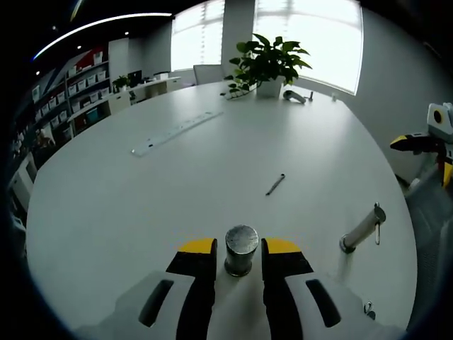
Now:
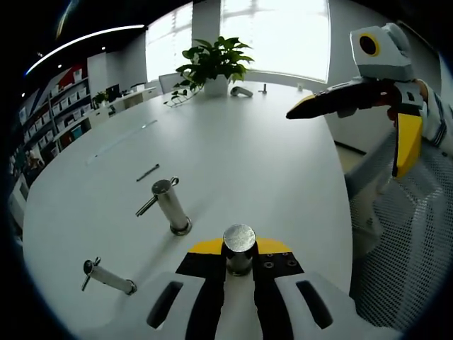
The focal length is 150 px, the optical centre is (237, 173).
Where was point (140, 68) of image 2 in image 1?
[164, 56]
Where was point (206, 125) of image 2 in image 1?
[293, 132]
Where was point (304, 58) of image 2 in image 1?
[336, 67]
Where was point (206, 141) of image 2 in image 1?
[309, 152]
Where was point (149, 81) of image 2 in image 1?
[173, 70]
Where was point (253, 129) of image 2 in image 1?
[337, 145]
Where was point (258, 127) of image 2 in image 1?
[338, 143]
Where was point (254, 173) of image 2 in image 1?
[363, 193]
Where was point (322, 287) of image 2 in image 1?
on the gripper
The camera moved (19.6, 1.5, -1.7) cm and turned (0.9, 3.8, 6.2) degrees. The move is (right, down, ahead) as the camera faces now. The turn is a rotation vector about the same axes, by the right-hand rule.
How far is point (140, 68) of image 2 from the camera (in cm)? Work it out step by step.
In image 1: (164, 56)
Lens distortion: too large to triangulate
Estimated depth: about 287.3 cm
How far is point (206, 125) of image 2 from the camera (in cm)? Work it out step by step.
In image 1: (293, 132)
Lens distortion: too large to triangulate
Estimated depth: about 38.9 cm
